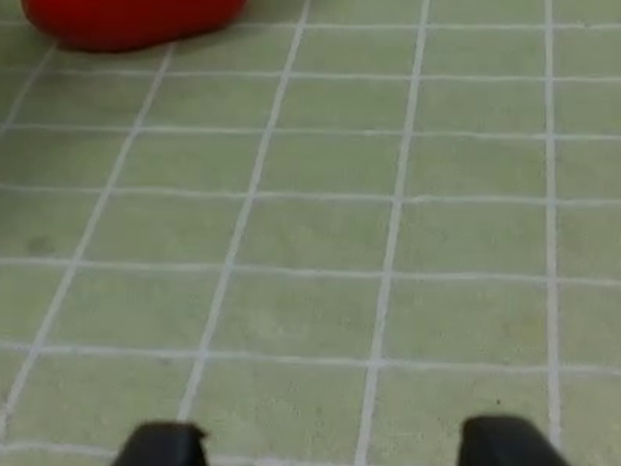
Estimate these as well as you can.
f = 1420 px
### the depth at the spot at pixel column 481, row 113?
roughly 48.6 cm

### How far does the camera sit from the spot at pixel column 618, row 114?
roughly 48.0 cm

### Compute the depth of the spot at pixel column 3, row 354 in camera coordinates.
roughly 39.8 cm

